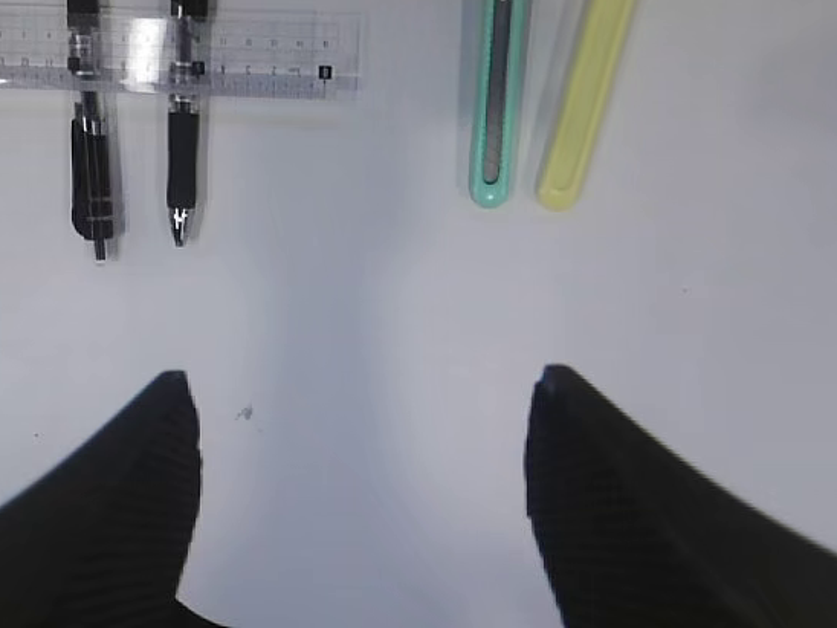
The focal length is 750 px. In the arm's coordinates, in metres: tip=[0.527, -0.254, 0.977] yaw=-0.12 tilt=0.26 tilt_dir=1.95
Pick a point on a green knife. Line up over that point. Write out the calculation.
Green knife: at (498, 48)
Going straight down, the gripper lands at: (405, 205)
Gap right in the image: about 0.035 m
Gap up in the image: about 0.061 m
Image right, in the arm's axes = (cos(yaw), sin(yaw)) = (cos(-0.12), sin(-0.12)) = (0.993, -0.120)
Image up, in the arm's axes = (-sin(yaw), cos(yaw)) = (0.120, 0.993)
Move = gap right * image right + gap up * image up = 0.035 * (0.993, -0.120) + 0.061 * (0.120, 0.993) = (0.042, 0.056) m
New position = tip + move = (0.527, -0.254) + (0.042, 0.056) = (0.569, -0.198) m
Length of the move = sqrt(0.042^2 + 0.056^2) = 0.070 m
Lined up to begin with (within 0.02 m)? 0.070 >= 0.02, so no
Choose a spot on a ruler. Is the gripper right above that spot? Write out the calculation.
Ruler: at (150, 48)
Going straight down, the gripper lands at: (405, 205)
Gap right in the image: about -0.102 m
Gap up in the image: about 0.061 m
Image right, in the arm's axes = (cos(yaw), sin(yaw)) = (cos(-0.12), sin(-0.12)) = (0.993, -0.120)
Image up, in the arm's axes = (-sin(yaw), cos(yaw)) = (0.120, 0.993)
Move = gap right * image right + gap up * image up = -0.102 * (0.993, -0.120) + 0.061 * (0.120, 0.993) = (-0.094, 0.073) m
New position = tip + move = (0.527, -0.254) + (-0.094, 0.073) = (0.433, -0.181) m
Length of the move = sqrt((-0.094)^2 + 0.073^2) = 0.119 m
Lined up (within 0.02 m)? 0.119 >= 0.02, so no
